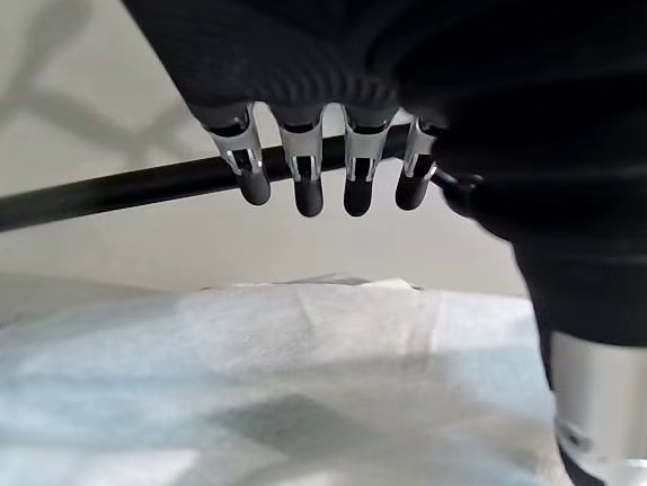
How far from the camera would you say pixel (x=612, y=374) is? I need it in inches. approximately 3.1 in
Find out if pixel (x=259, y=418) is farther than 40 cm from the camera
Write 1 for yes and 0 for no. 0
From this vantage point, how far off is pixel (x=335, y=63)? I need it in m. approximately 0.068 m
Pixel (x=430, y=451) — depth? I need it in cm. approximately 17.4 cm
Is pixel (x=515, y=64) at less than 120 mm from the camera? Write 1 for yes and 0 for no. 1
